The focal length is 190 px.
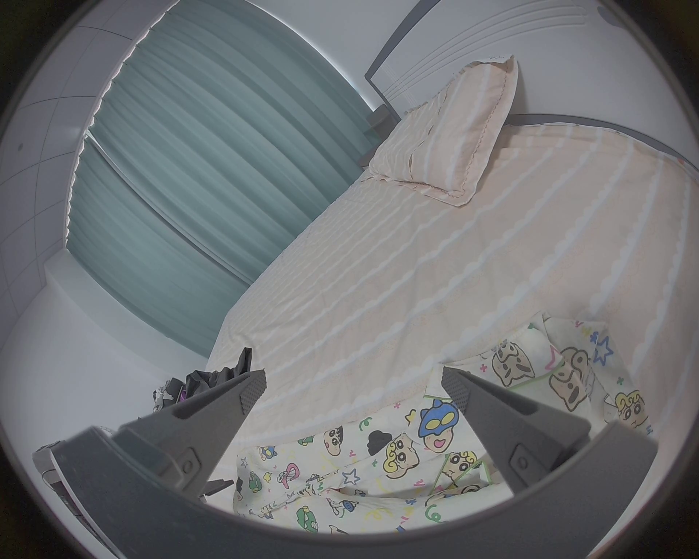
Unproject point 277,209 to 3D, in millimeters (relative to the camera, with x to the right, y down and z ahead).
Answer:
(-564, -554, 1371)

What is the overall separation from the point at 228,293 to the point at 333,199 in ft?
4.428

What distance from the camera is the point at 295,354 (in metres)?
0.414

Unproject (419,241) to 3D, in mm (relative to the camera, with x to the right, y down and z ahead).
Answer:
(137, -74, 352)

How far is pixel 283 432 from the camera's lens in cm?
28.6

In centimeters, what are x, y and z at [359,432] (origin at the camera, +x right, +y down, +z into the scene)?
(1.3, 19.1, 19.6)

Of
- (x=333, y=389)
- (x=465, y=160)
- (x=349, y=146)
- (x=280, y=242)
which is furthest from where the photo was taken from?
(x=280, y=242)

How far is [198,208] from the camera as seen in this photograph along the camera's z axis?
48.04 inches

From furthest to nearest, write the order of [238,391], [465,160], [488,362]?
1. [465,160]
2. [488,362]
3. [238,391]

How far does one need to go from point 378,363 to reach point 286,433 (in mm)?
228

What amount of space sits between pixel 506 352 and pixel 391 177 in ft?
2.143

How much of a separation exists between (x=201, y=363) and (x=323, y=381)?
276.5 centimetres

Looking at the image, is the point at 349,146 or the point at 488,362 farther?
the point at 349,146

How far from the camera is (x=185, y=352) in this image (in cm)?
190.8

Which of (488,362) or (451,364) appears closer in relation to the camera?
(488,362)

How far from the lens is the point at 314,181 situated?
4.312 ft

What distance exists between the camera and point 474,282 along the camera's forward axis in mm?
226

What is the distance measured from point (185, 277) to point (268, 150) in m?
1.419

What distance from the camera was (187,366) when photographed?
1.842 metres

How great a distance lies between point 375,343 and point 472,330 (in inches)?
5.63

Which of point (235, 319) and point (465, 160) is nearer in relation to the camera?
point (465, 160)

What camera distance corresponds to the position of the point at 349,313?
0.371m

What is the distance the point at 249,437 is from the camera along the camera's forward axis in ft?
1.089
